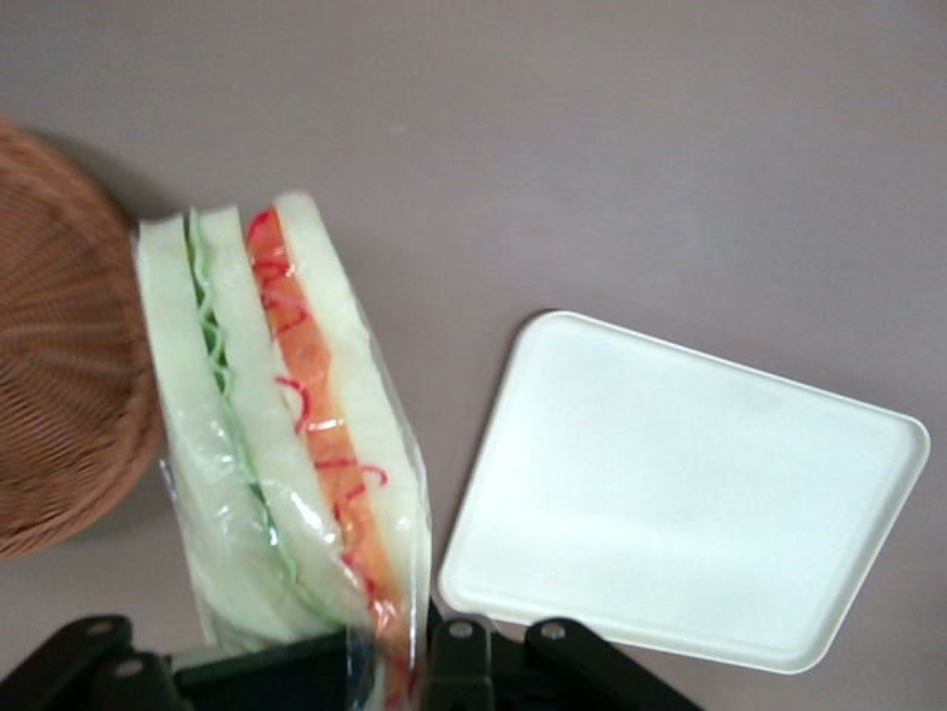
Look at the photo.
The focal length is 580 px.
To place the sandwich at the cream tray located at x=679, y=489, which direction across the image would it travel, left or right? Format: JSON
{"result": "right"}
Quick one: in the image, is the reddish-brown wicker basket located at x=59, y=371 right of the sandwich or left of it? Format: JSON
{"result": "left"}
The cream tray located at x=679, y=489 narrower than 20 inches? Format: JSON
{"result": true}
